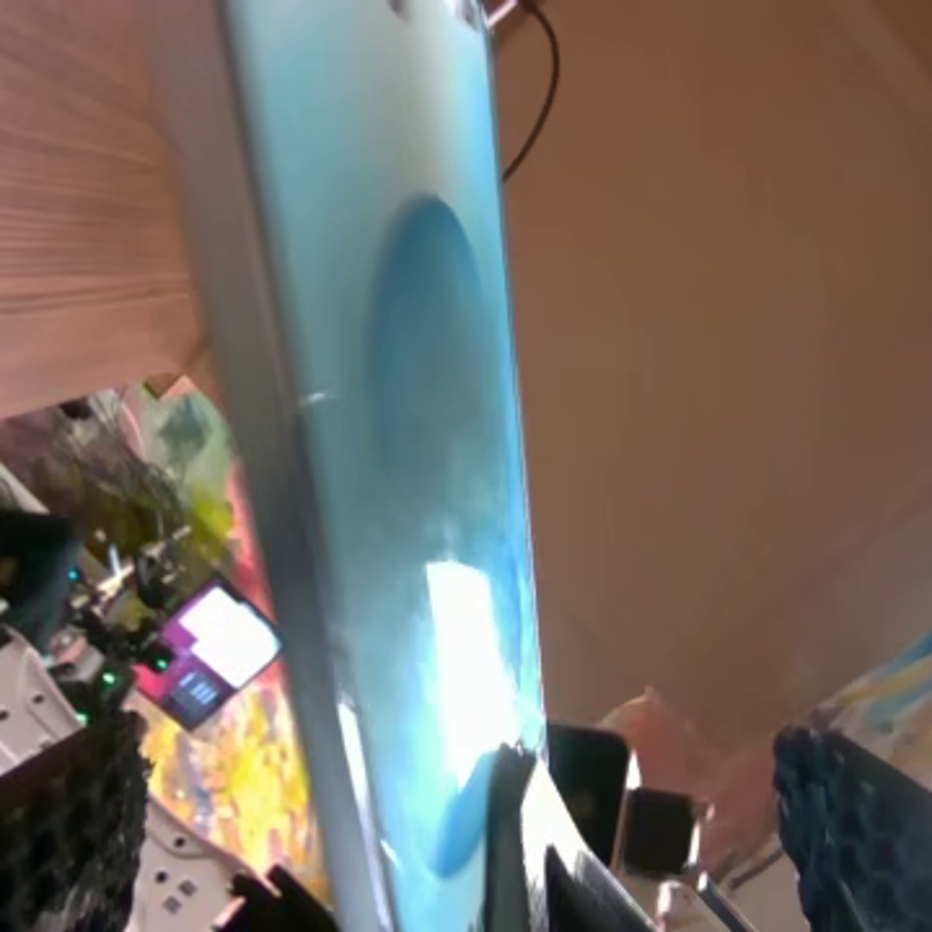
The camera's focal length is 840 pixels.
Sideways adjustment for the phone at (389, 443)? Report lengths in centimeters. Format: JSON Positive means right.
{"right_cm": -0.9}

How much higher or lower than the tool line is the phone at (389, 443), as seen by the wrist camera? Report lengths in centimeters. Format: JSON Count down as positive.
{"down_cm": -3.5}

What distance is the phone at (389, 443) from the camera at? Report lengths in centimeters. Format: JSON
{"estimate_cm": 9.1}

